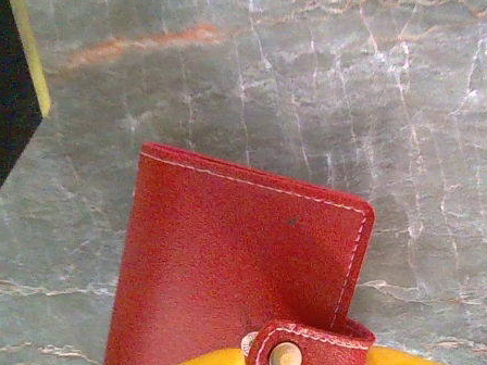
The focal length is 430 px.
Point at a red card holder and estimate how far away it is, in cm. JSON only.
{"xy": [237, 251], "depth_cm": 12.7}
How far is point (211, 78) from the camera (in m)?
0.139
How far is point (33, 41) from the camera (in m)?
0.090
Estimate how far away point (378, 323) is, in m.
0.145
